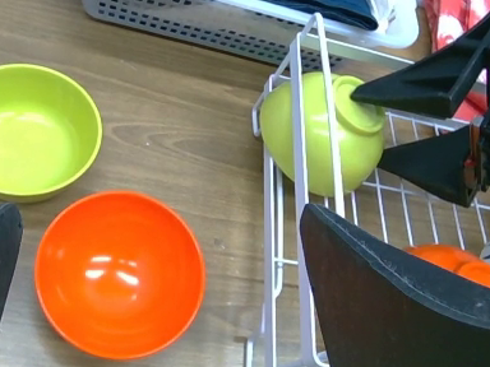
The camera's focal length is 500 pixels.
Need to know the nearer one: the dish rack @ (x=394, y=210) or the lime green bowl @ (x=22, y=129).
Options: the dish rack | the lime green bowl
the lime green bowl
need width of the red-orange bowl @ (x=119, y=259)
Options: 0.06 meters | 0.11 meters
0.11 meters
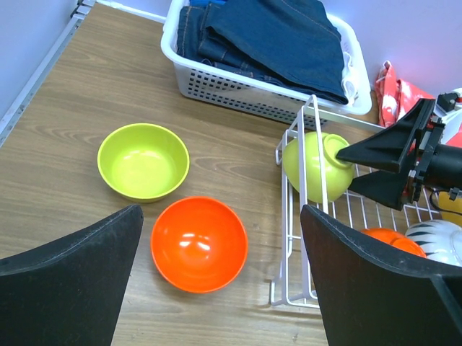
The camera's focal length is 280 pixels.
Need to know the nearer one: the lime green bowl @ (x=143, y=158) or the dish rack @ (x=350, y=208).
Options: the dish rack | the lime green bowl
the lime green bowl
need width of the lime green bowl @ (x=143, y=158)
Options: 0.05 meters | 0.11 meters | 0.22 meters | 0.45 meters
0.11 meters
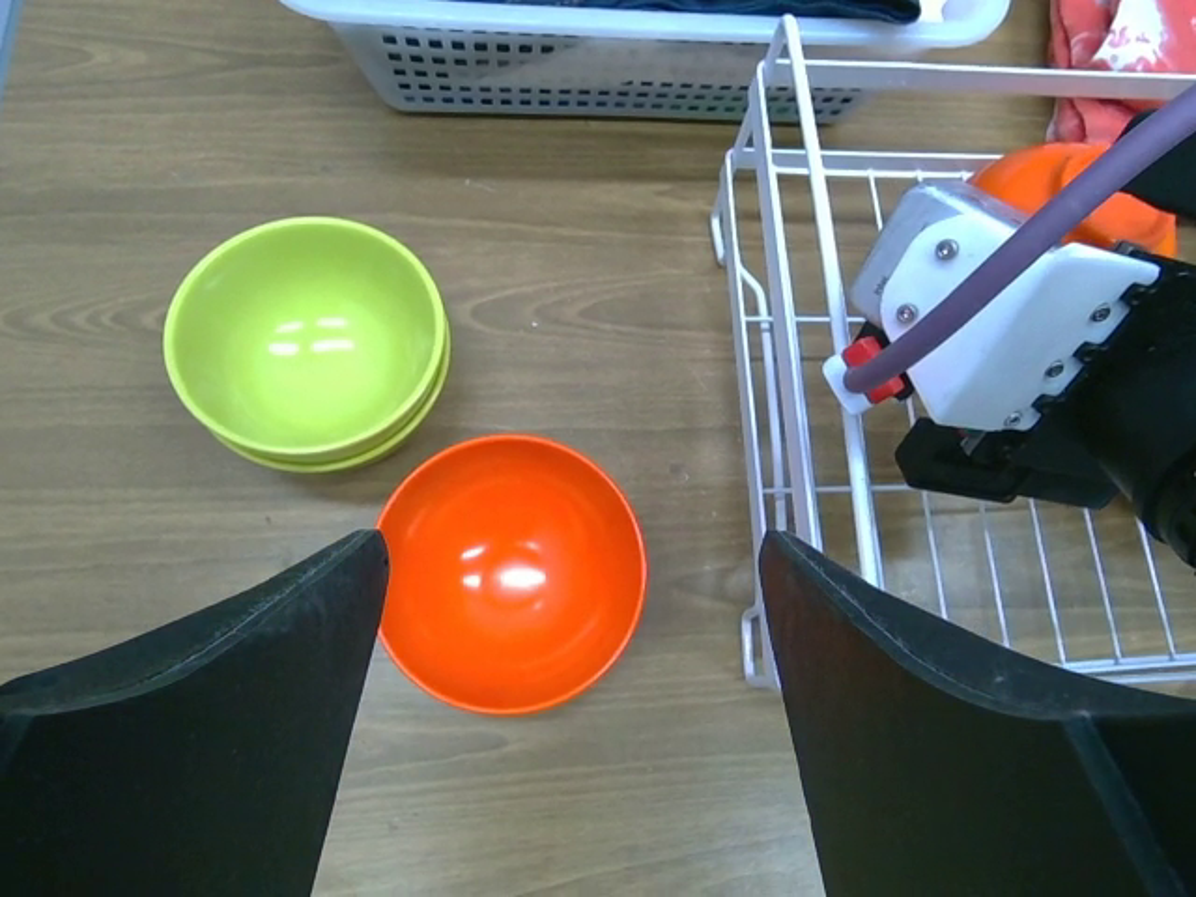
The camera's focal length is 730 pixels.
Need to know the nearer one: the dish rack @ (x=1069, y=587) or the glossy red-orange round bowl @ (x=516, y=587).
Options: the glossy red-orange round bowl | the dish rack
the glossy red-orange round bowl
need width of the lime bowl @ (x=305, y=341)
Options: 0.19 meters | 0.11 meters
0.11 meters
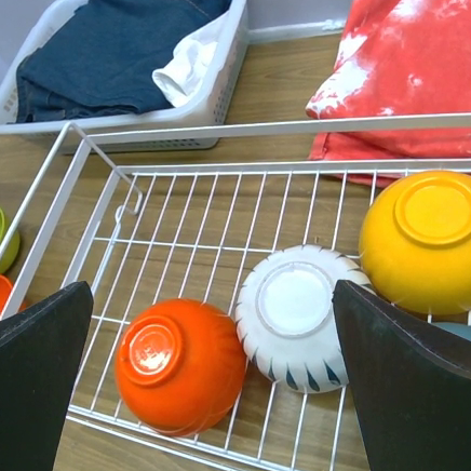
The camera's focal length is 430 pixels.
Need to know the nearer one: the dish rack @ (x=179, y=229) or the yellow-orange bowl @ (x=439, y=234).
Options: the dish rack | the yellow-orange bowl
the yellow-orange bowl
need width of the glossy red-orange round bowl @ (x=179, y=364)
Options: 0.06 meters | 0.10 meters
0.10 meters
